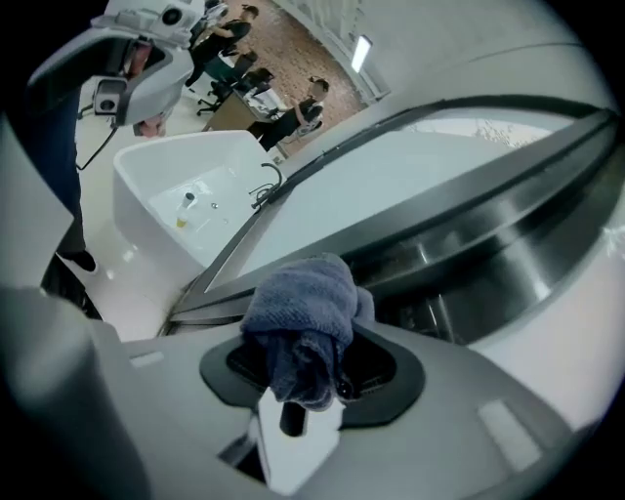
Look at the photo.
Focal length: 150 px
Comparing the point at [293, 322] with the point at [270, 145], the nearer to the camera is the point at [293, 322].
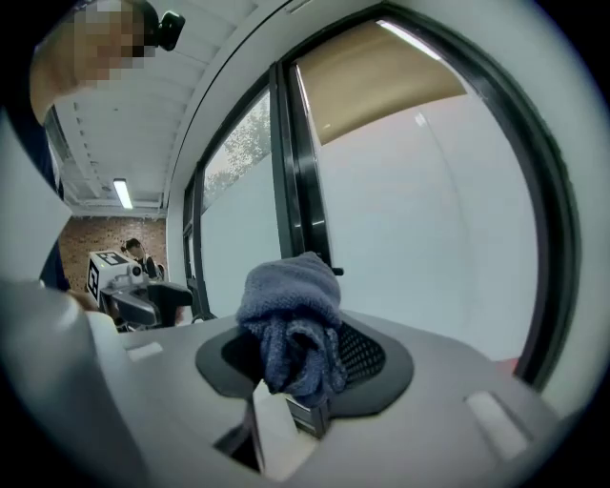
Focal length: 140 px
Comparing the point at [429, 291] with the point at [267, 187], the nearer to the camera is the point at [429, 291].
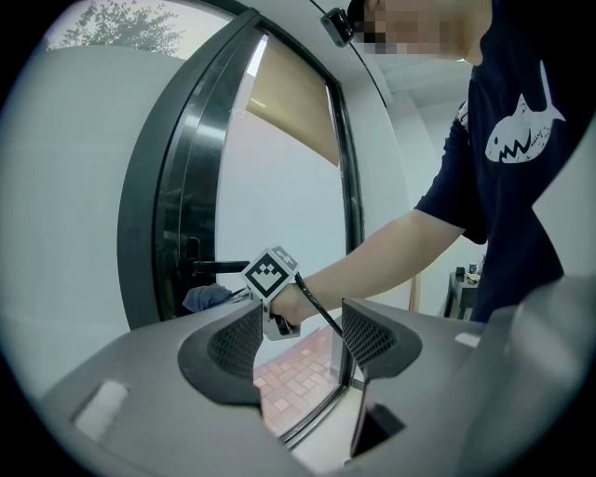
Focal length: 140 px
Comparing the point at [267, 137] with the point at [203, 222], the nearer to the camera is the point at [203, 222].
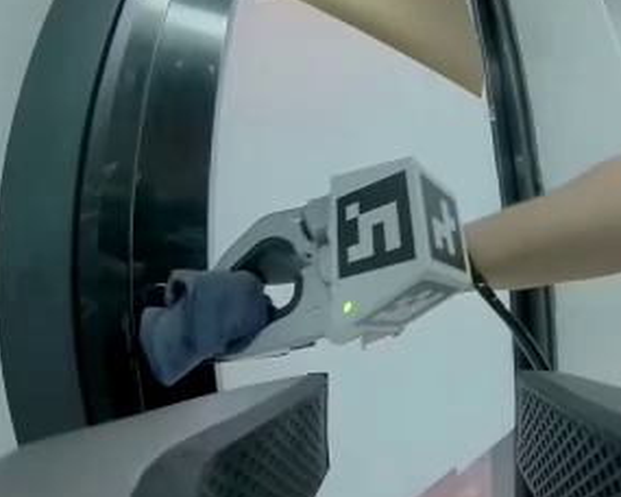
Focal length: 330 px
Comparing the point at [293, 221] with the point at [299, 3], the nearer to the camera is the point at [293, 221].
